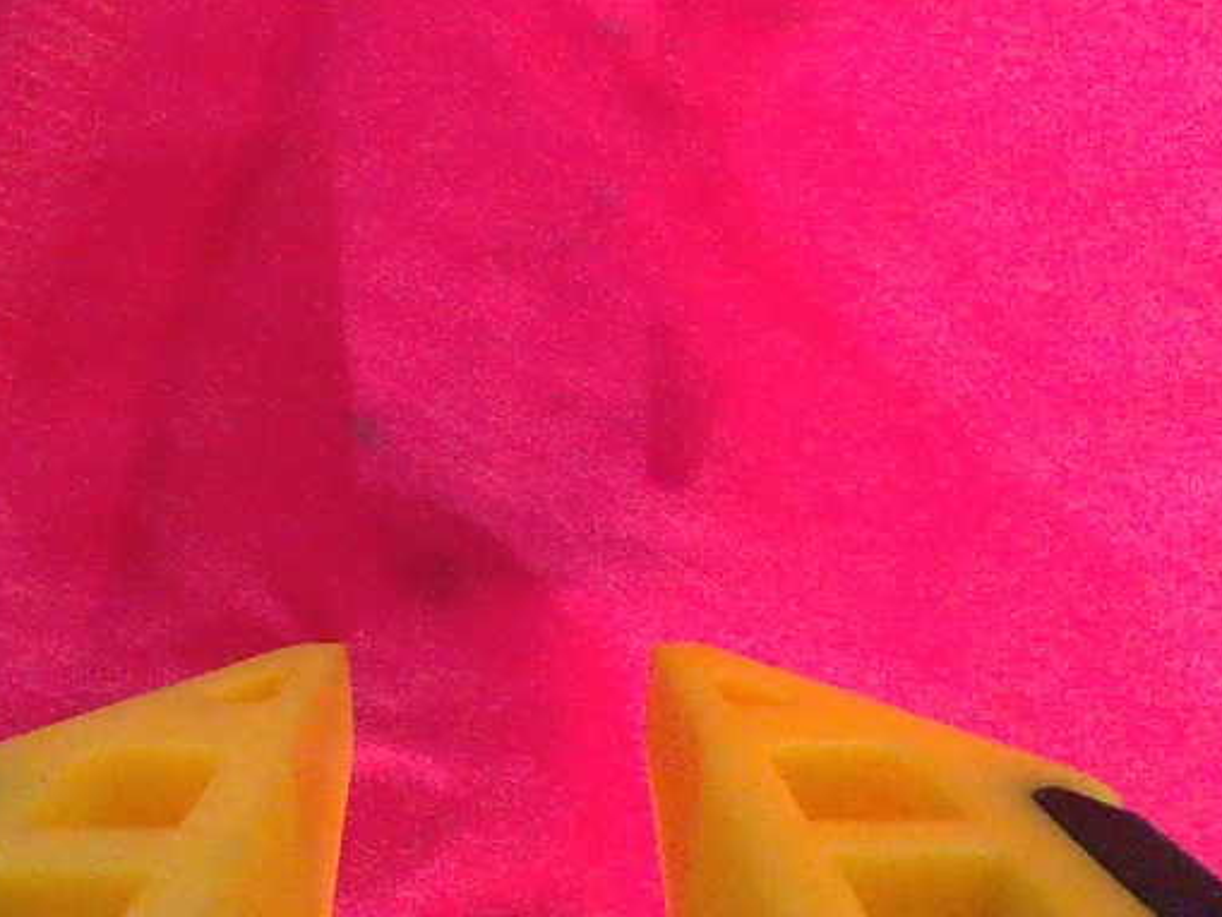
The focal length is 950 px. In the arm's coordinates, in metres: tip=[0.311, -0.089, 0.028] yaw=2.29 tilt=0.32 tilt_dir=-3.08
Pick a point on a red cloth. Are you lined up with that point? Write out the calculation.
Red cloth: pixel (490, 226)
Going straight down, the gripper lands at: (475, 635)
Error right in the image ≈ 0.001 m
Error up in the image ≈ 0.045 m
Image right, in the arm's axes = (cos(yaw), sin(yaw)) = (cos(2.29), sin(2.29)) = (-0.659, 0.752)
Image up, in the arm's axes = (-sin(yaw), cos(yaw)) = (-0.752, -0.659)
Move = error right × image right + error up × image up = 0.001 × (-0.659, 0.752) + 0.045 × (-0.752, -0.659) = (-0.034, -0.029) m
Target = tip + move = (0.311, -0.089) + (-0.034, -0.029) = (0.277, -0.118) m
Distance to move = √((-0.034)² + (-0.029)²) = 0.045 m
Lined up (within 0.02 m)? 0.045 ≥ 0.02, so no
